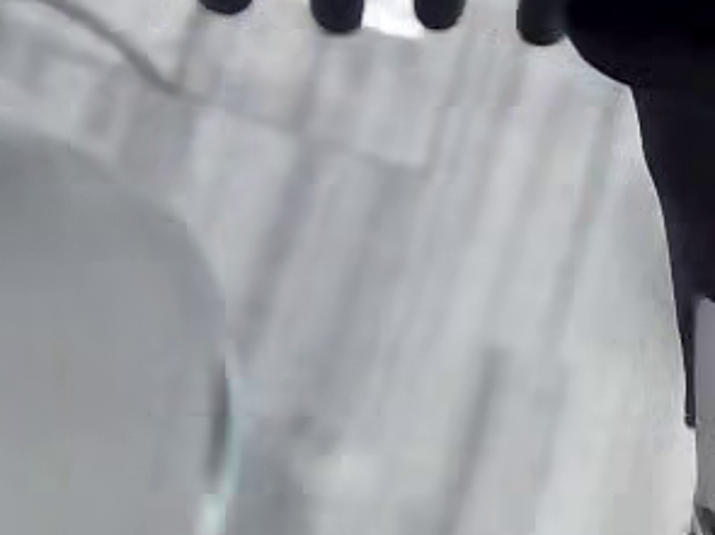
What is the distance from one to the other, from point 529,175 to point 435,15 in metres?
0.445

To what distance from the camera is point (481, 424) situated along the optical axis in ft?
2.057

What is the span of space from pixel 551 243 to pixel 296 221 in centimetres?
21.3

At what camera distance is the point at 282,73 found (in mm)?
573

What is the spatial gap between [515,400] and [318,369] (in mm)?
167

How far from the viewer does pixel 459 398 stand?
62.2 centimetres

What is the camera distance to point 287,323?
0.603 m

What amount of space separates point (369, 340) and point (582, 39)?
0.547m

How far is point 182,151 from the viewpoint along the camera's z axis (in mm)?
576

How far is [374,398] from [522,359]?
0.127 meters

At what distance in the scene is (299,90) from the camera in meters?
0.576

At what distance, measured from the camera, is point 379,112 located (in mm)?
583

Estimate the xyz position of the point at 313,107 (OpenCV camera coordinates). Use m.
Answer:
(-0.034, -0.129, 0.579)

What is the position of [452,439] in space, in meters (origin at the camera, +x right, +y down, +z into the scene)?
(0.081, 0.140, 0.627)

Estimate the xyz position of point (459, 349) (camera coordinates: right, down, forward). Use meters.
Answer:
(0.087, 0.067, 0.616)

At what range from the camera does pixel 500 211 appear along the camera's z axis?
1.971 ft

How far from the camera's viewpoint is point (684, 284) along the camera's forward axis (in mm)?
94

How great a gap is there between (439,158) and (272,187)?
5.44 inches
